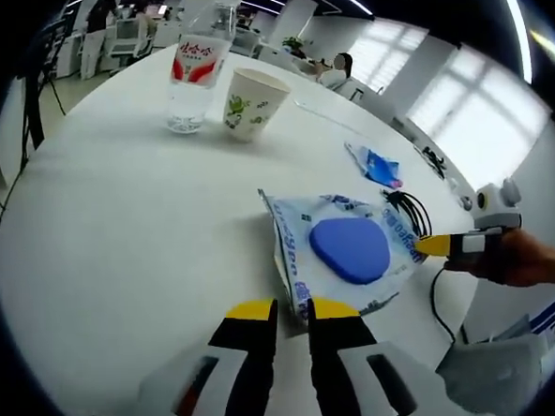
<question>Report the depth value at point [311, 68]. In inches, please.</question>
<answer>Roughly 107.9 inches.</answer>
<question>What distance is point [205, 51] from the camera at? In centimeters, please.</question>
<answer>About 13.5 centimeters from the camera.</answer>
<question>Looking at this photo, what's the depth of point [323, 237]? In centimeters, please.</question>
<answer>Estimated at 17.2 centimeters.</answer>
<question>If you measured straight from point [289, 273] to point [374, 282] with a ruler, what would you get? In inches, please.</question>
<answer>Around 3.6 inches.</answer>
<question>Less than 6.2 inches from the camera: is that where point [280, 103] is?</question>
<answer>no</answer>
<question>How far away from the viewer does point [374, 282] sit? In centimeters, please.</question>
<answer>It's 16.4 centimeters away.</answer>
